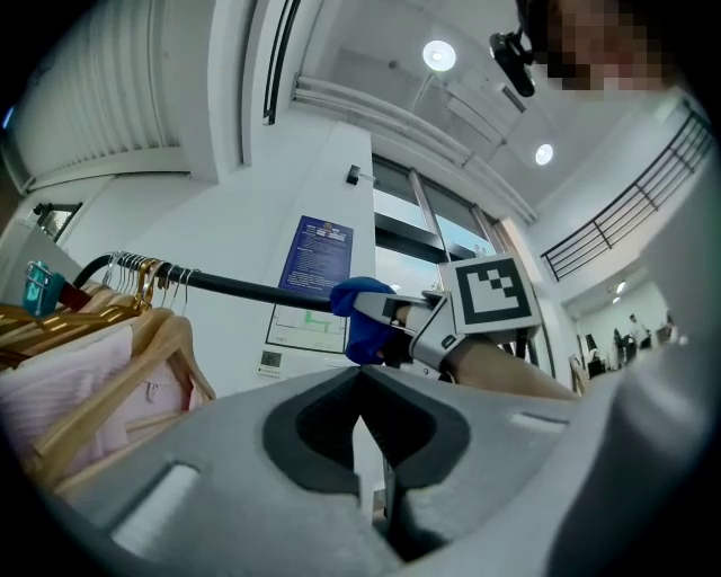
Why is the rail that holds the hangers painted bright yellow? The rail is black, not yellow.
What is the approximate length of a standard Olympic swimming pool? A standard Olympic swimming pool is 50 metres long.
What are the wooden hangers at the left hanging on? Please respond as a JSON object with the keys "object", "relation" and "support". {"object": "wooden hangers", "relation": "on", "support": "black rail"}
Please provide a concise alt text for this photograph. A wrist or gripper camera view shows a clothing rack and a gloved hand in a bright, white-walled interior.
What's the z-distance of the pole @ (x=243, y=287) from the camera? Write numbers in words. eight inches
